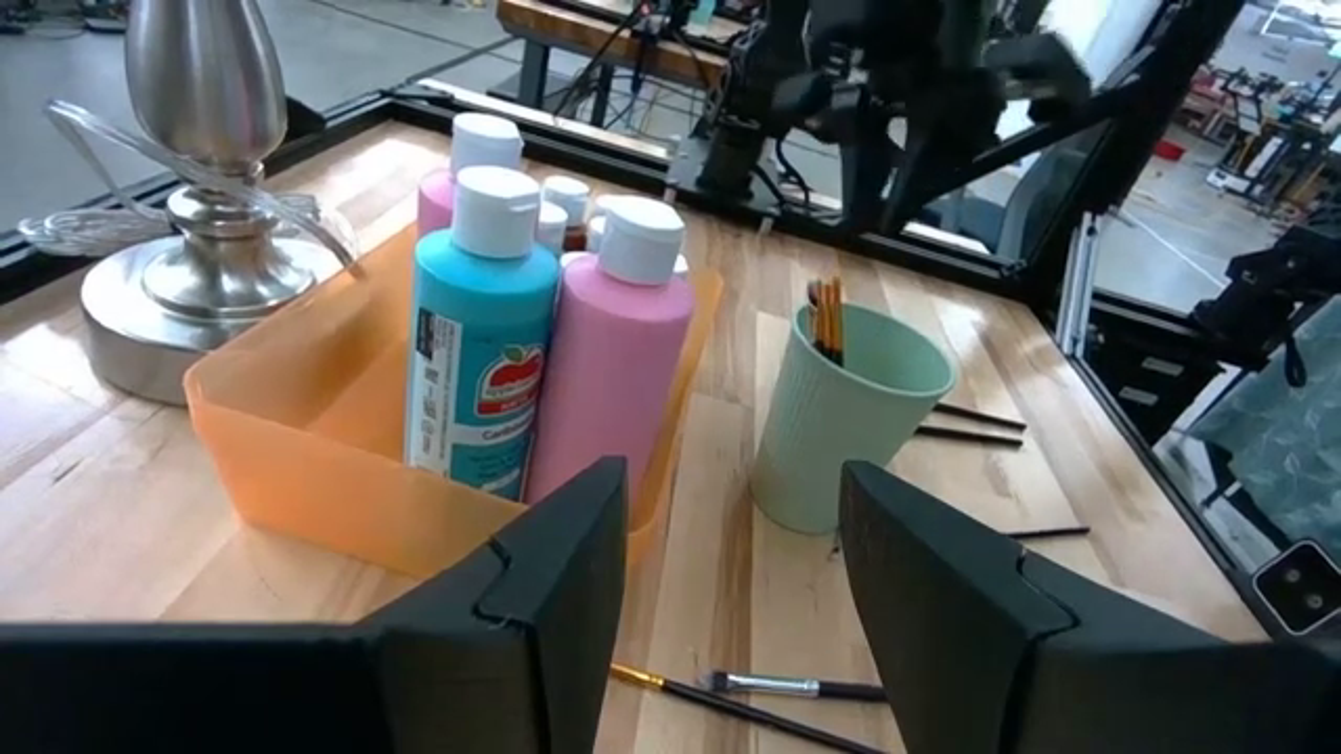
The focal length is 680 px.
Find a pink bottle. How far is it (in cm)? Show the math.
Pixel: (619, 344)
Opposite edges: (552, 344), (678, 366)
Span in pixels = sqrt((678 - 552)^2 + (366 - 344)^2) = 128 px
Real span: about 4.6 cm
Distance = focal length * real span / span in pixels = 680 * 4.6 / 128 = 24.4 cm
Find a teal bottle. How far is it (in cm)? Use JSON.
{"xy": [472, 334], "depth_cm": 22.6}
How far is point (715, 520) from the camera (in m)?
0.357
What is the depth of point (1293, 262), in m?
0.716
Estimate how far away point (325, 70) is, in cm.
310.7
